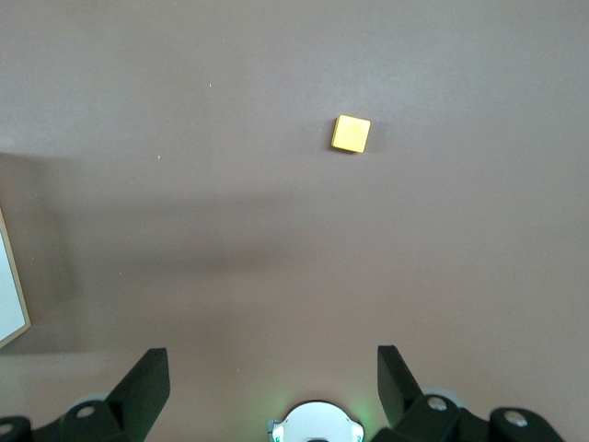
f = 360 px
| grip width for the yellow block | 5.4 cm. |
